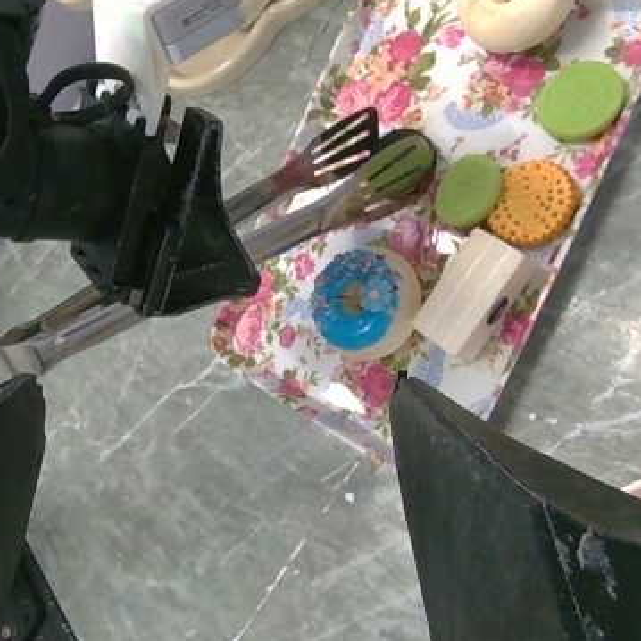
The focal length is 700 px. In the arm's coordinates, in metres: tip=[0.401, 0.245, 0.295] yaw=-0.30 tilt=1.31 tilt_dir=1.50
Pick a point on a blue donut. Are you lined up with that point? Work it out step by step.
Blue donut: pixel (361, 281)
Spot straight below the gripper: (594, 486)
Offset right in the image ≈ -0.102 m
Offset up in the image ≈ 0.123 m
Image right, in the arm's axes = (cos(yaw), sin(yaw)) = (cos(-0.30), sin(-0.30)) = (0.955, -0.296)
Image up, in the arm's axes = (-sin(yaw), cos(yaw)) = (0.296, 0.955)
Move = offset right × image right + offset up × image up = -0.102 × (0.955, -0.296) + 0.123 × (0.296, 0.955) = (-0.061, 0.148) m
Target = tip + move = (0.401, 0.245) + (-0.061, 0.148) = (0.340, 0.393) m
Length of the move = √((-0.061)² + 0.148²) = 0.160 m
Lined up (within 0.02 m)? 0.160 ≥ 0.02, so no
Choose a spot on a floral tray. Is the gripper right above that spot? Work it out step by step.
Floral tray: pixel (404, 58)
Spot straight below the gripper: (594, 486)
Offset right in the image ≈ -0.072 m
Offset up in the image ≈ 0.286 m
Image right, in the arm's axes = (cos(yaw), sin(yaw)) = (cos(-0.30), sin(-0.30)) = (0.955, -0.296)
Image up, in the arm's axes = (-sin(yaw), cos(yaw)) = (0.296, 0.955)
Move = offset right × image right + offset up × image up = -0.072 × (0.955, -0.296) + 0.286 × (0.296, 0.955) = (0.016, 0.294) m
Target = tip + move = (0.401, 0.245) + (0.016, 0.294) = (0.417, 0.539) m
Length of the move = √(0.016² + 0.294²) = 0.294 m
Lined up (within 0.02 m)? 0.294 ≥ 0.02, so no
